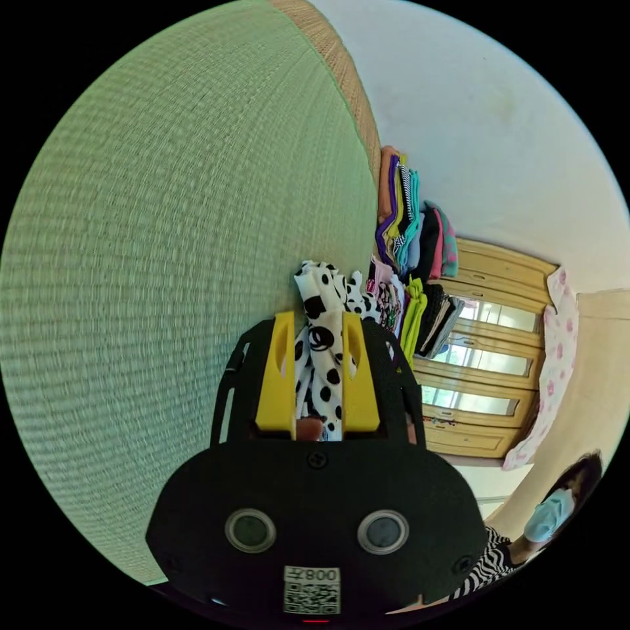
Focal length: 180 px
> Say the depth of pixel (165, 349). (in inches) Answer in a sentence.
The range from the camera to pixel (165, 349) is 4.2 in.
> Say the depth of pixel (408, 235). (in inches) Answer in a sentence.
The range from the camera to pixel (408, 235) is 27.6 in.
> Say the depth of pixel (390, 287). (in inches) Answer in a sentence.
The range from the camera to pixel (390, 287) is 26.9 in.
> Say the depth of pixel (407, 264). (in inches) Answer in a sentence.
The range from the camera to pixel (407, 264) is 44.8 in.
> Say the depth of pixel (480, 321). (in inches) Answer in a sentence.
The range from the camera to pixel (480, 321) is 50.8 in.
